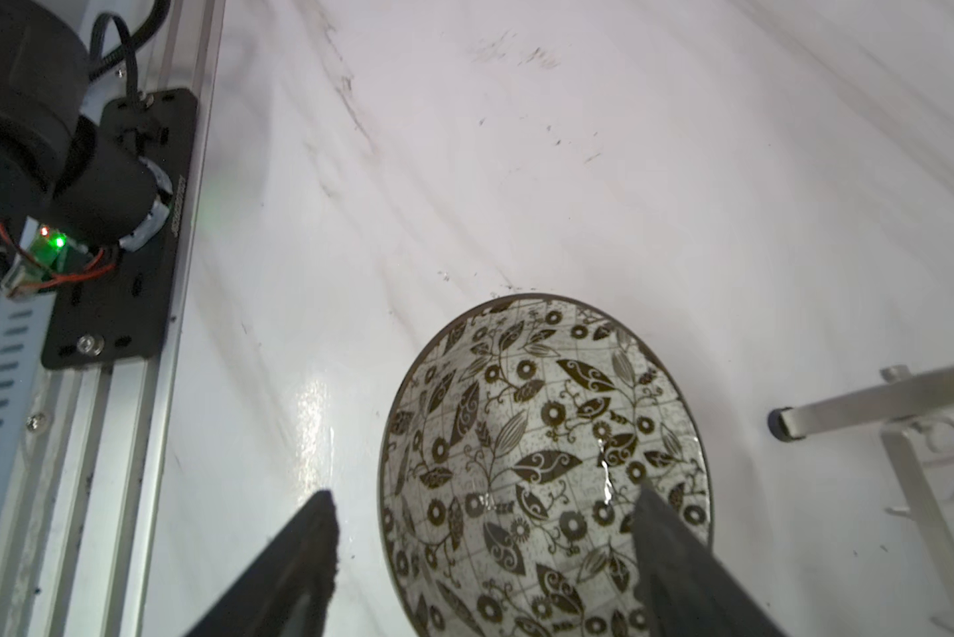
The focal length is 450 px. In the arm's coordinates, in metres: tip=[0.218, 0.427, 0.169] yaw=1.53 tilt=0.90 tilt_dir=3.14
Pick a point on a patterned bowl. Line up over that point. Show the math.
Patterned bowl: pixel (523, 435)
Where the gripper would land: (485, 498)
Offset right in the image ~ 0.017 m
Offset up in the image ~ 0.024 m
Image right, in the arm's axes = (cos(yaw), sin(yaw)) = (cos(1.53), sin(1.53)) = (0.041, 0.999)
Image up, in the arm's axes = (-sin(yaw), cos(yaw)) = (-0.999, 0.041)
Move = offset right * image right + offset up * image up = 0.017 * (0.041, 0.999) + 0.024 * (-0.999, 0.041) = (-0.023, 0.018) m
New position = tip + move = (0.218, 0.427) + (-0.023, 0.018) = (0.195, 0.445) m
Length of the move = sqrt((-0.023)**2 + 0.018**2) = 0.029 m
Lined up already (within 0.02 m)? 0.029 >= 0.02, so no
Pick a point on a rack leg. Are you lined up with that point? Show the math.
Rack leg: pixel (785, 425)
Where the gripper would land: (485, 498)
Offset right in the image ~ 0.155 m
Offset up in the image ~ 0.030 m
Image right, in the arm's axes = (cos(yaw), sin(yaw)) = (cos(1.53), sin(1.53)) = (0.041, 0.999)
Image up, in the arm's axes = (-sin(yaw), cos(yaw)) = (-0.999, 0.041)
Move = offset right * image right + offset up * image up = 0.155 * (0.041, 0.999) + 0.030 * (-0.999, 0.041) = (-0.024, 0.156) m
New position = tip + move = (0.218, 0.427) + (-0.024, 0.156) = (0.194, 0.583) m
Length of the move = sqrt((-0.024)**2 + 0.156**2) = 0.158 m
Lined up (within 0.02 m)? 0.158 >= 0.02, so no
